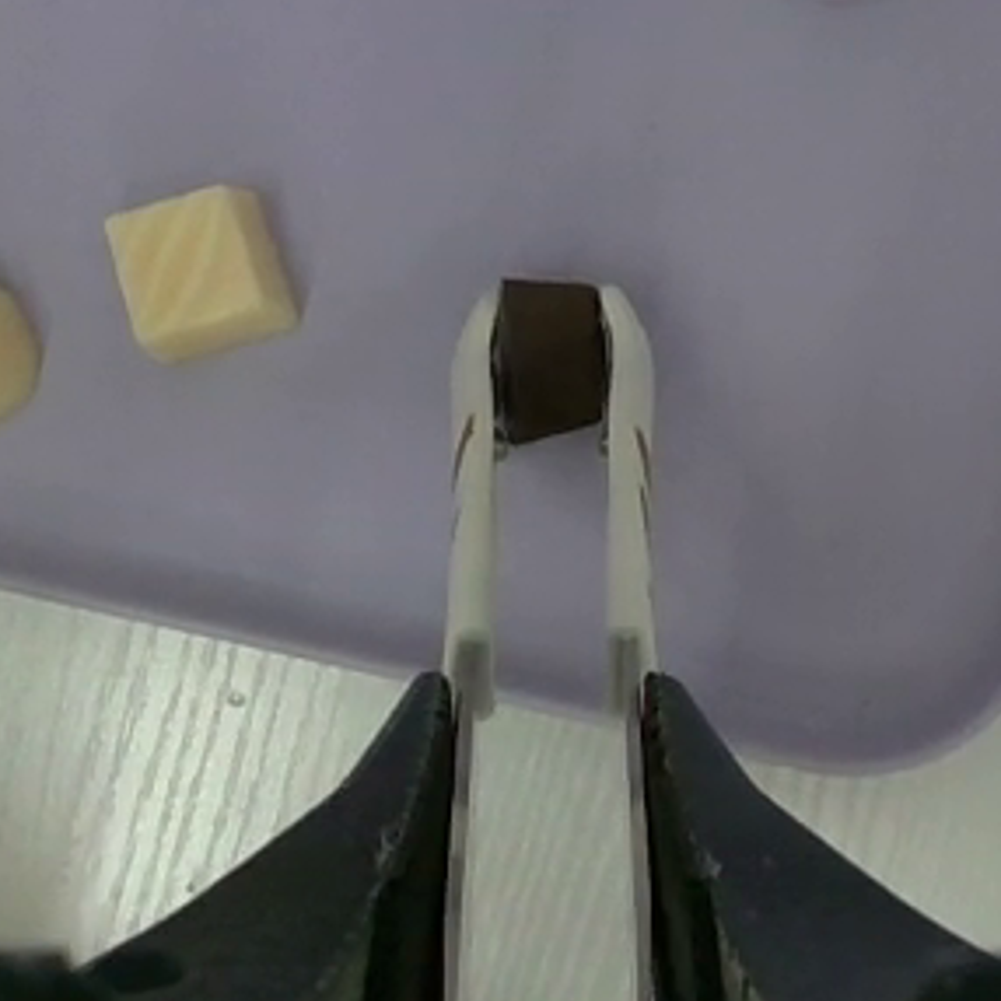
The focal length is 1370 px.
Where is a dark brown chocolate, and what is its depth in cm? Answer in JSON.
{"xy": [547, 358], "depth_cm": 21.4}
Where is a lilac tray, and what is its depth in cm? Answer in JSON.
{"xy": [925, 376], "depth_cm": 24.6}
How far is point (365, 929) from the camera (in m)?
0.08
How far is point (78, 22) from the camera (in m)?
0.25
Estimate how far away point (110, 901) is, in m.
0.25
